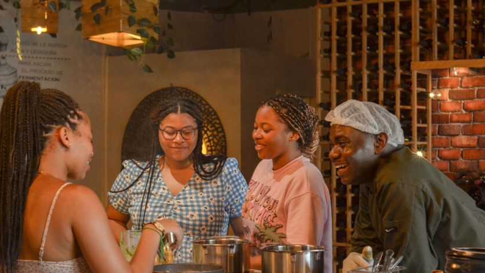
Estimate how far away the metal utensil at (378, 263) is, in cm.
219.3
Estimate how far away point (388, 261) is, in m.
2.12
